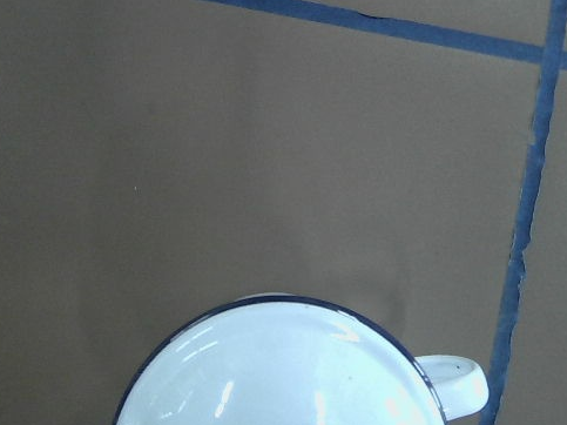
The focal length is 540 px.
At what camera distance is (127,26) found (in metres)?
0.281

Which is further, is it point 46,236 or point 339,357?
point 46,236

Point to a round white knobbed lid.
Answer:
[276,412]

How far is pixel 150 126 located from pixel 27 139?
63 millimetres

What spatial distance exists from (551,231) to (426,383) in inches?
5.63

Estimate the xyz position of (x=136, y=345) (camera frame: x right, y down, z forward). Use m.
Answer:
(-0.074, 0.067, 0.270)

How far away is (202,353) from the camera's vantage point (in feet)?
0.580

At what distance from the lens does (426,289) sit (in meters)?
0.279

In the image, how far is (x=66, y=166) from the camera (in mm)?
275

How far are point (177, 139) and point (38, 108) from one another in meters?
0.073

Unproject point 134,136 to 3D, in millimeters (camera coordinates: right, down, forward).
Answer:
(-76, -39, 277)

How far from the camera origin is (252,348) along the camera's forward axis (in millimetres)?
176

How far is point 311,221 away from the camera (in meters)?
0.279

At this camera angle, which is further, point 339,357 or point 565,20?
point 565,20

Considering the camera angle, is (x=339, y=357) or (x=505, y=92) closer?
(x=339, y=357)

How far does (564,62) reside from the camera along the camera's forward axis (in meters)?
0.290

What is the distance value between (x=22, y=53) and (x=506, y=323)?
28.4 centimetres

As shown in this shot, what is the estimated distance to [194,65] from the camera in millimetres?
281
